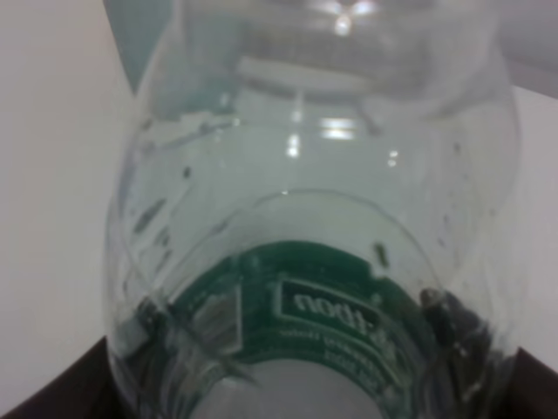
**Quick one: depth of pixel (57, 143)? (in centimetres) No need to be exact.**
27 cm

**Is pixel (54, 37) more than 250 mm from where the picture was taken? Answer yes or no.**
Yes

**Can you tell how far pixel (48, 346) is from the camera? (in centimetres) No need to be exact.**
18 cm

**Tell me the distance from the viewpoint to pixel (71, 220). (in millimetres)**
223 mm

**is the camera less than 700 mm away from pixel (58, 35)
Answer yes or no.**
Yes

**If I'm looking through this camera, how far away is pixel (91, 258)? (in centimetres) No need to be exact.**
21 cm

